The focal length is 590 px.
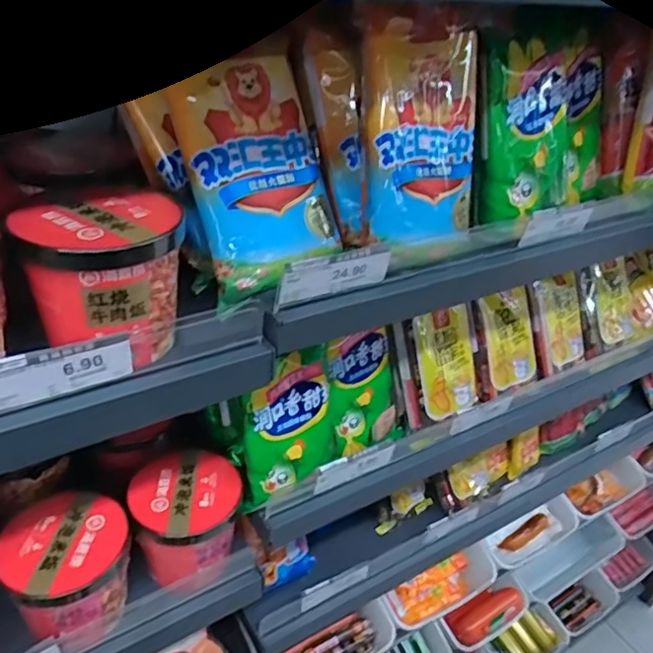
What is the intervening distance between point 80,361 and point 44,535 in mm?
241

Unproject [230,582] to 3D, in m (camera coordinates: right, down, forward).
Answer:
(-0.104, 0.277, 0.635)

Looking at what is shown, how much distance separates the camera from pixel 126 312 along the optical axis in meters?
0.39

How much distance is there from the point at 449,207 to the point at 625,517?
60.48 inches

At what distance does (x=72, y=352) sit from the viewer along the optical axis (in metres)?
0.38

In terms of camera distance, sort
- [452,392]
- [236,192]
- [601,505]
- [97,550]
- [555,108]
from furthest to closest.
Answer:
1. [601,505]
2. [452,392]
3. [555,108]
4. [97,550]
5. [236,192]

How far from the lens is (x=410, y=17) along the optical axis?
458 millimetres

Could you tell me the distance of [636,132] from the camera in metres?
0.71

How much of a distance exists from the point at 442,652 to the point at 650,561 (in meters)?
0.99

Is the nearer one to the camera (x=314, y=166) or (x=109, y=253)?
(x=109, y=253)

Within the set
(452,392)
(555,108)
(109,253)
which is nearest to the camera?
(109,253)

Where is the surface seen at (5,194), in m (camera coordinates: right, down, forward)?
(-0.274, -0.112, 0.502)

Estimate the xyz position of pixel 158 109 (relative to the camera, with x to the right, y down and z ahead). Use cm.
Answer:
(-13.2, -17.0, 46.1)

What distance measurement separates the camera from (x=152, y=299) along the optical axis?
0.41m

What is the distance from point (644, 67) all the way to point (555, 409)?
54.6 cm

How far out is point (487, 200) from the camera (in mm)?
580

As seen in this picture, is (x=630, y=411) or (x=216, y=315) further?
(x=630, y=411)

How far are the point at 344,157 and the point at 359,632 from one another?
28.81 inches

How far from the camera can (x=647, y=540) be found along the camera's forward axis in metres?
1.76

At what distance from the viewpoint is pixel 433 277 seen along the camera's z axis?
0.55 m

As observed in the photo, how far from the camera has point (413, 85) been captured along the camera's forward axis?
47.3 cm

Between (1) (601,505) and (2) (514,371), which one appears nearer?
(2) (514,371)

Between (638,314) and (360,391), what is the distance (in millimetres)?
586
